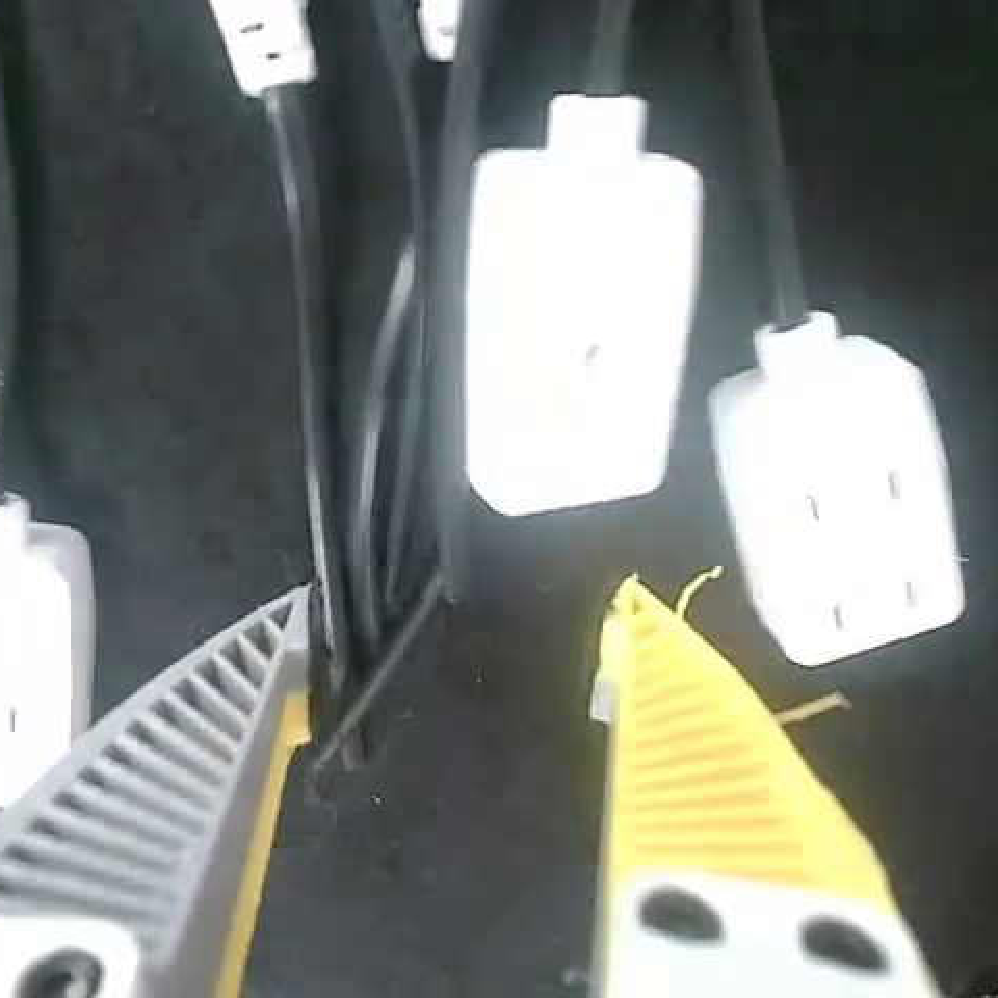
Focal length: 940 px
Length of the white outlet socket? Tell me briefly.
Probably 5.6 centimeters.
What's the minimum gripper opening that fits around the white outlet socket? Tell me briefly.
Just about 3.1 centimeters.
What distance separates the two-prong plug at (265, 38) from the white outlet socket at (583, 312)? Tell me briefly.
Around 5.5 centimeters.
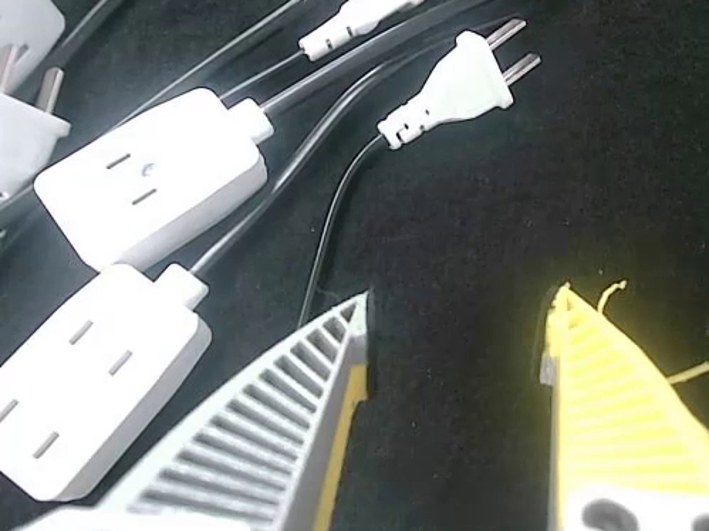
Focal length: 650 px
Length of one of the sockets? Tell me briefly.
Probably 5.4 centimeters.
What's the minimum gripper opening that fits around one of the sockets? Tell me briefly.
Just about 3.4 centimeters.
